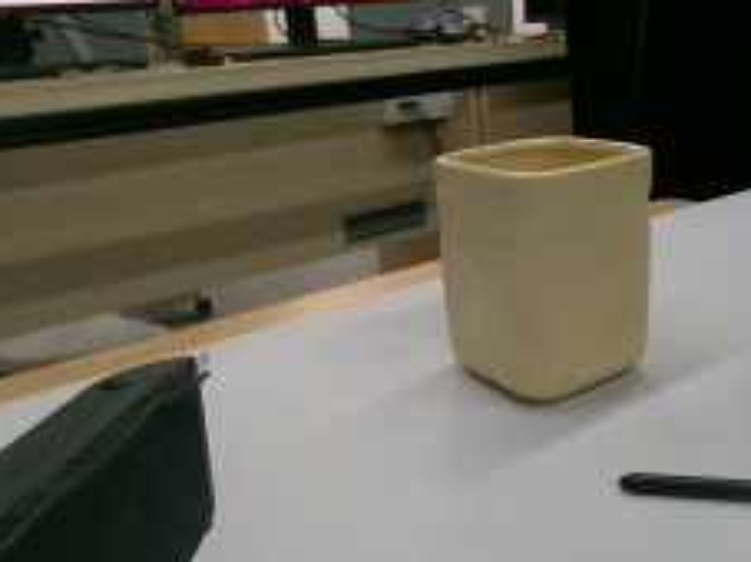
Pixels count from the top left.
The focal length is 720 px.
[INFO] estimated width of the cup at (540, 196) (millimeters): 95
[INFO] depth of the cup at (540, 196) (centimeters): 29.2
